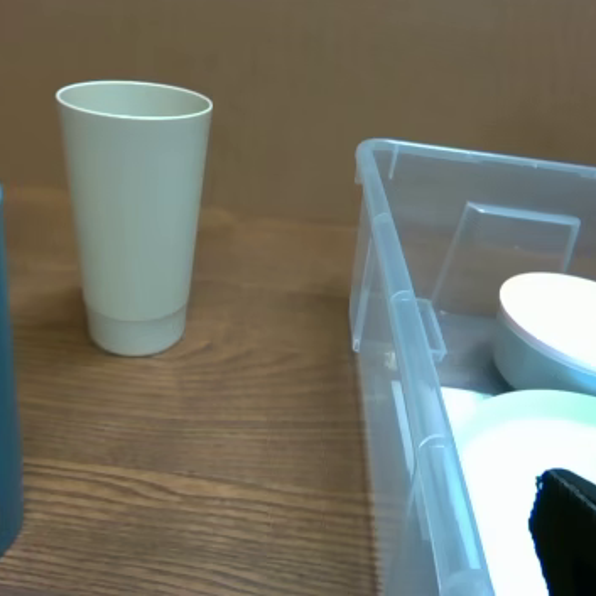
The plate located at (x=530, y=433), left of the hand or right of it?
right

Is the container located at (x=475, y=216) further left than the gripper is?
no

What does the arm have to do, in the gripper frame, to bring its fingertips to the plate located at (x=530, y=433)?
right: 6.0 inches, down: 5.5 inches, forward: 7.1 inches

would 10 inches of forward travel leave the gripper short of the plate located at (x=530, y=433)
no

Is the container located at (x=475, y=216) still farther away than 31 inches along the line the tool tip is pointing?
no

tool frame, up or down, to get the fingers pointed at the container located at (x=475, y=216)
down

